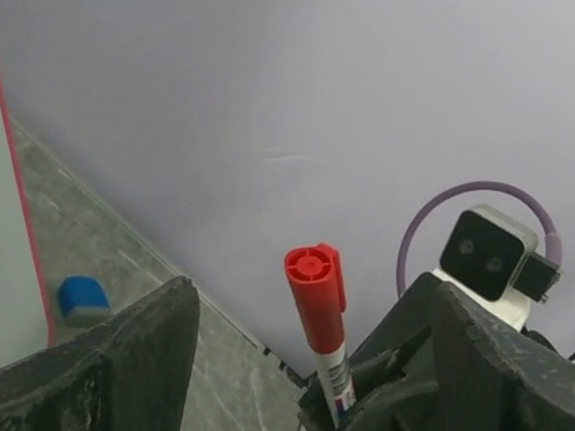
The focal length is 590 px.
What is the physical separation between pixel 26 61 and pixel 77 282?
1.107 ft

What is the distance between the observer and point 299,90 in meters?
0.703

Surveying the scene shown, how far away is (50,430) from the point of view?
74mm

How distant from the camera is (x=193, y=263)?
0.826 m

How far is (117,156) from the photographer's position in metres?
0.800

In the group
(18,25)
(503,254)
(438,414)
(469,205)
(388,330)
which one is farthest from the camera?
(18,25)

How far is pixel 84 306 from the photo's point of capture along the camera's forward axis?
60.5 centimetres

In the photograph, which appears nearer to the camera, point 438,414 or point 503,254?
point 438,414

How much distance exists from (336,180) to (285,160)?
7.0 cm

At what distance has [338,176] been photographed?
0.727 meters

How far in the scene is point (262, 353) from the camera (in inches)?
31.72

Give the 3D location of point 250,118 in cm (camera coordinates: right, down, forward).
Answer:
(-4.4, -11.9, 73.1)

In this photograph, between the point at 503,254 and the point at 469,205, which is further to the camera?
the point at 469,205

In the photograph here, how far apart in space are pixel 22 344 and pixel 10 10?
483mm

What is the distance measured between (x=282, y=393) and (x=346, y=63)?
417 millimetres

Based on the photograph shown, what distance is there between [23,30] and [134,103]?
16.9 centimetres

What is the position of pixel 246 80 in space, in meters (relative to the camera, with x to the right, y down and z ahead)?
(-0.048, -0.163, 0.716)

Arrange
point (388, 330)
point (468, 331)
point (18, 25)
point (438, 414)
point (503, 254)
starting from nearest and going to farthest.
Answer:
point (468, 331)
point (438, 414)
point (388, 330)
point (503, 254)
point (18, 25)

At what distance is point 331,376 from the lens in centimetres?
18.3

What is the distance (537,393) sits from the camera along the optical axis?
7.4 centimetres

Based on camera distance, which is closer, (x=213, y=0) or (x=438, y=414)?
(x=438, y=414)

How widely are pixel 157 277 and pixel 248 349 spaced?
0.148m

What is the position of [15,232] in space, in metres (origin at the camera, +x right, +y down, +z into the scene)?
(-0.204, 0.013, 0.458)
